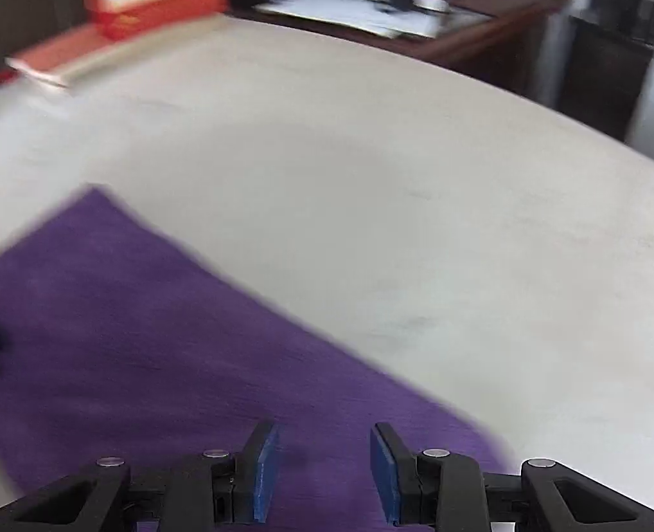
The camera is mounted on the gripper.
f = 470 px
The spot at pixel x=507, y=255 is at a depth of 0.296 meters.
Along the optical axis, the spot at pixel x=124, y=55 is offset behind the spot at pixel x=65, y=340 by 0.287 meters.
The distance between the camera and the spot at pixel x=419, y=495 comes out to 0.089 meters.
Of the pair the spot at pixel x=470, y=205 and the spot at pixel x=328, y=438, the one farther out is the spot at pixel x=470, y=205.
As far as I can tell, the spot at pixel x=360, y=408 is 0.212 meters from the camera.
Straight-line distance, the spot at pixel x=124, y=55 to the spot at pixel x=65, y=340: 0.433 meters.
